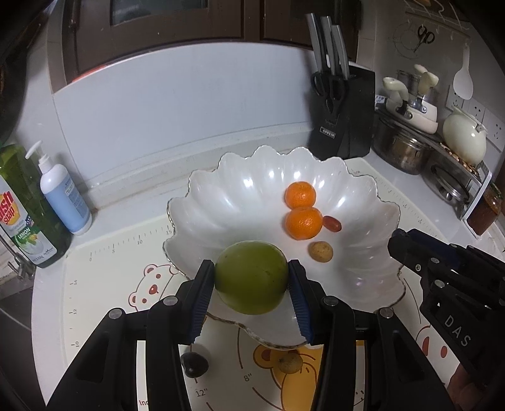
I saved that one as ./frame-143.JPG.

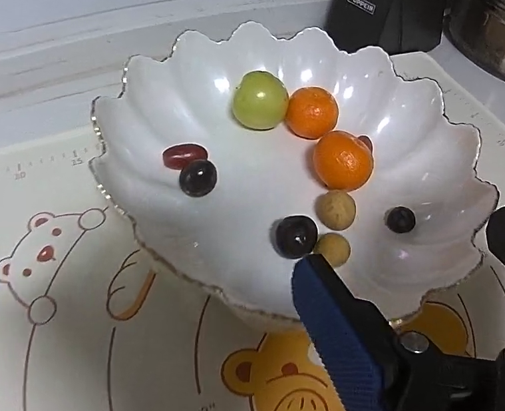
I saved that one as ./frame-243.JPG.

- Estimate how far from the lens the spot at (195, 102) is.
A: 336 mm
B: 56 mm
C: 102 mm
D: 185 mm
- A
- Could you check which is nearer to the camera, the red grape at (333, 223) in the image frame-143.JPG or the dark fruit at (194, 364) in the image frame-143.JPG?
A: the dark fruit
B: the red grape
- A
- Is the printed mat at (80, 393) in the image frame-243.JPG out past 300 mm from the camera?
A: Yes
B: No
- B
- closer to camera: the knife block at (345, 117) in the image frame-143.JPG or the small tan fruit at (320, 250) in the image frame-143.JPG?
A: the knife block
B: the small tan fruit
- B
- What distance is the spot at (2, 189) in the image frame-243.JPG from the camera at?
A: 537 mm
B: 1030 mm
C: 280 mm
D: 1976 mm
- C
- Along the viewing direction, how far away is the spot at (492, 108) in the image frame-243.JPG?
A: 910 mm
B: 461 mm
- B
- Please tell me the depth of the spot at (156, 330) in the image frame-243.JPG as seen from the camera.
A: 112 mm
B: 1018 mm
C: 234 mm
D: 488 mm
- C
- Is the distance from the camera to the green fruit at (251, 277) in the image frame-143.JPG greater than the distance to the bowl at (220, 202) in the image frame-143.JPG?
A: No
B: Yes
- A
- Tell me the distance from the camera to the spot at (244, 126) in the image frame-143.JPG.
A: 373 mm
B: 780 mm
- A
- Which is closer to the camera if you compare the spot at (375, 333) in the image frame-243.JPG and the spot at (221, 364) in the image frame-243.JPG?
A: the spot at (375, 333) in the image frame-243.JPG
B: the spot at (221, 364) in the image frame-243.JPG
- A
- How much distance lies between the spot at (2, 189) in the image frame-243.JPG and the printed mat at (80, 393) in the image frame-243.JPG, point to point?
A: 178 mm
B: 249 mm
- A
